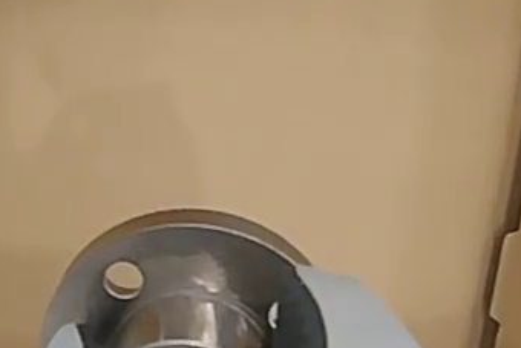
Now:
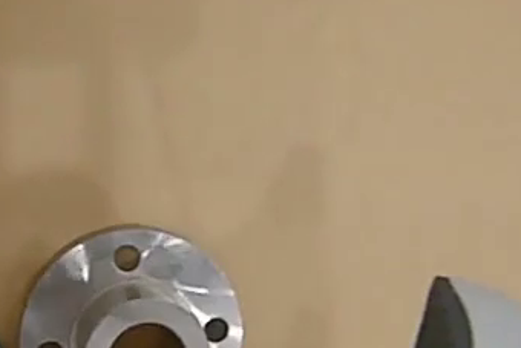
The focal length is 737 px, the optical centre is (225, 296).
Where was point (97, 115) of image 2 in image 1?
out of view
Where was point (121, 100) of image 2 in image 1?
out of view
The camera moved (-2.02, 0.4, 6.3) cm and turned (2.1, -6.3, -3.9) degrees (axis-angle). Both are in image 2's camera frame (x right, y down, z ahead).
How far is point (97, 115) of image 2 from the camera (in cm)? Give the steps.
Match in image 1: out of view, so can't triangulate
Depth ≈ 17.4 cm
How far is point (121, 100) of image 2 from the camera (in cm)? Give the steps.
Match in image 1: out of view, so can't triangulate
Depth ≈ 17.4 cm
